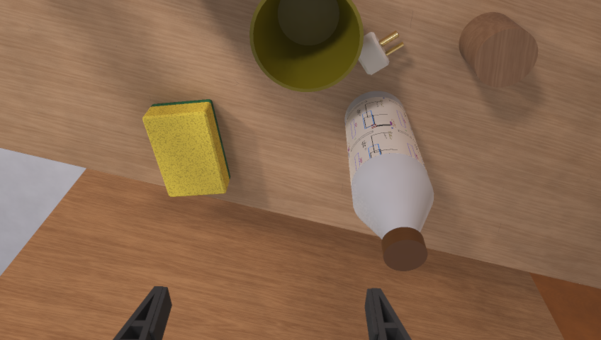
Please report the distance between the lens and the cup @ <306, 42>. Answer in cm. Digits only.
42.4
i need the depth for the charger @ <375, 52>
Answer in cm. Digits only.
39.8
What's the length of the vector from the sponge @ <188, 147> to pixel <245, 225>? Answer in cm. Digits only.
46.5
Along the viewing direction, how far away is the cylinder @ <497, 49>? Answer in cm. Digits only.
37.2
What is the depth value of the bottle @ <388, 178>? Answer in cm. Digits only.
33.1
Looking at this photo, what's the depth of the sponge @ <188, 147>? Answer in cm. Digits only.
46.3
